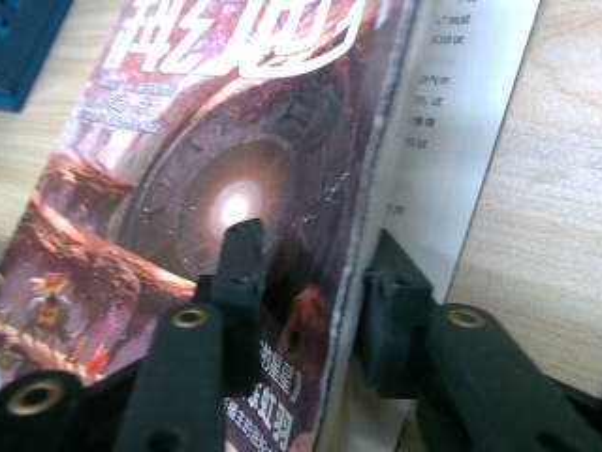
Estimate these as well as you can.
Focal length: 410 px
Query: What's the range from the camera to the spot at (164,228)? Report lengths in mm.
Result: around 138 millimeters
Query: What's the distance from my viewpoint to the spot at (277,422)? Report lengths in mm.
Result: around 84 millimeters
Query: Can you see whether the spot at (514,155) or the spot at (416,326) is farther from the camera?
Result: the spot at (514,155)
